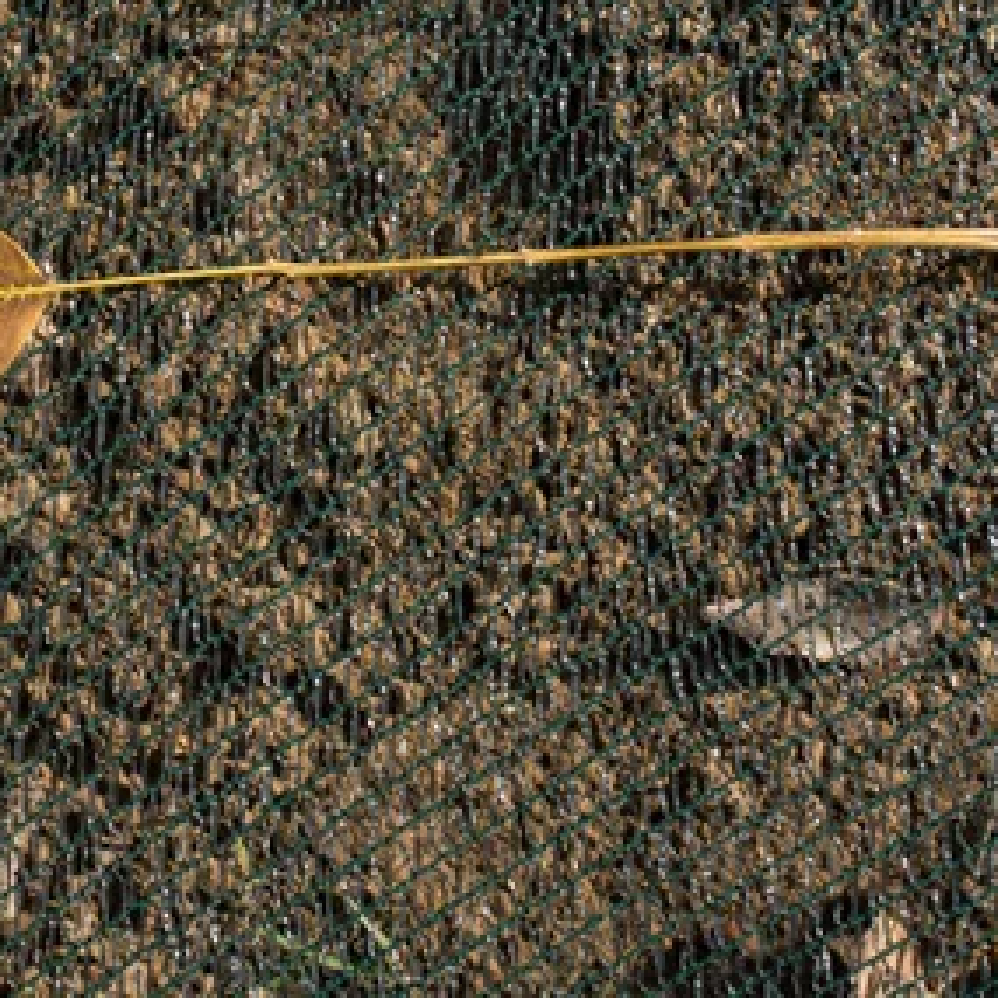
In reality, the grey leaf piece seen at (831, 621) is 1.3 centimetres wide.
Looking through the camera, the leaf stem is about 49.8 centimetres away.
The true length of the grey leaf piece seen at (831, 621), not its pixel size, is 3.4 centimetres.
